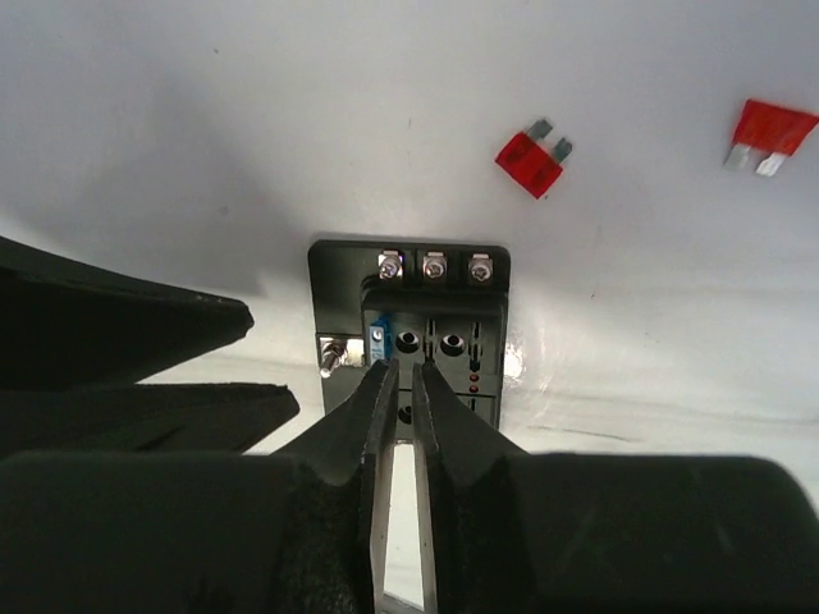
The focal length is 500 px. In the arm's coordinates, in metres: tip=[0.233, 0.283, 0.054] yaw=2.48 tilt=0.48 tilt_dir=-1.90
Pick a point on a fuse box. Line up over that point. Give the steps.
Fuse box: pixel (429, 335)
Where the gripper would land: (407, 338)
Error right in the image ≈ 0.007 m
Error up in the image ≈ 0.002 m
Image right, in the arm's axes = (cos(yaw), sin(yaw)) = (cos(2.48), sin(2.48)) = (-0.789, 0.614)
Image up, in the arm's axes = (-sin(yaw), cos(yaw)) = (-0.614, -0.789)
Move = error right * image right + error up * image up = 0.007 * (-0.789, 0.614) + 0.002 * (-0.614, -0.789) = (-0.007, 0.003) m
New position = tip + move = (0.233, 0.283) + (-0.007, 0.003) = (0.226, 0.286) m
Length of the move = sqrt((-0.007)^2 + 0.003^2) = 0.008 m
Lined up already (within 0.02 m)? 0.008 < 0.02, so yes
